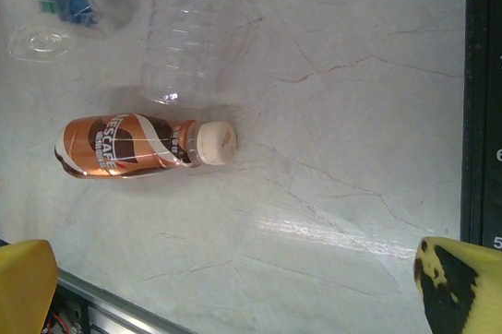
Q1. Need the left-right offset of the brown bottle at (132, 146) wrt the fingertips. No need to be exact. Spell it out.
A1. Left: seventy-seven millimetres.

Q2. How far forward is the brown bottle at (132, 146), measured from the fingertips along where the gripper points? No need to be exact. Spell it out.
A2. One hundred seventy-seven millimetres.

